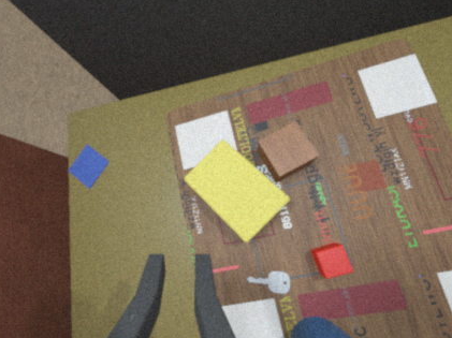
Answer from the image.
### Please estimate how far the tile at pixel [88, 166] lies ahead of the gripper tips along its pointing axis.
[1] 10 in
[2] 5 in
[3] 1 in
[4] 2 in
1

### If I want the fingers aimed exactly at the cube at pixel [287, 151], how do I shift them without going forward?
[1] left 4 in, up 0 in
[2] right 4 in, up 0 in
2

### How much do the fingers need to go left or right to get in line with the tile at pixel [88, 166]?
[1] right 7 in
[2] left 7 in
2

